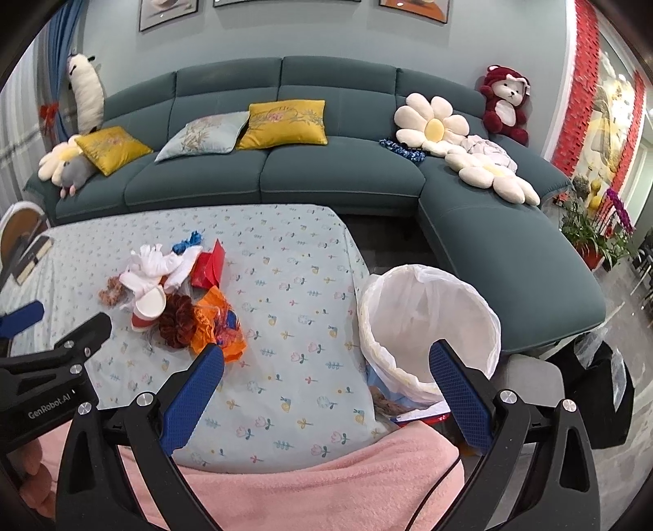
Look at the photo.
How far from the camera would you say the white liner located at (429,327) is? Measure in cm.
51.8 cm.
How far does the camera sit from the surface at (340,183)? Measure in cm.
97.4 cm.
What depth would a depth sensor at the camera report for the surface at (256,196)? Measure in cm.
98.4 cm.
